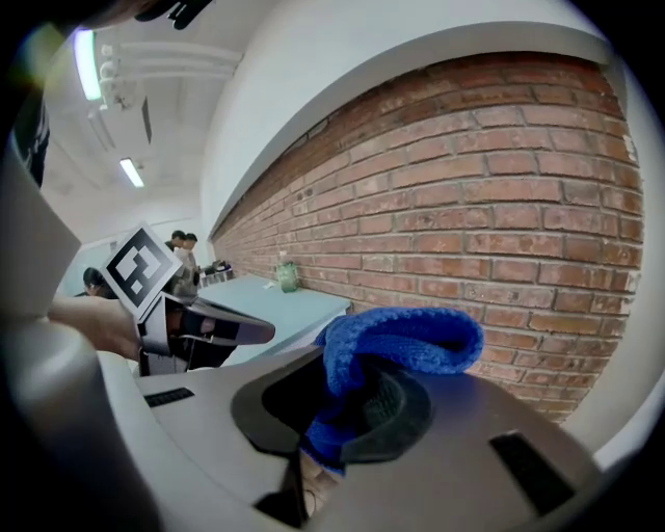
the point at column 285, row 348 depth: 39.7 cm
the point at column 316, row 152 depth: 53.9 cm
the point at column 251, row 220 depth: 113.1 cm
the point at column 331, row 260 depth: 62.5 cm
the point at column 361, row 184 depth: 45.7 cm
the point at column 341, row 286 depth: 62.5 cm
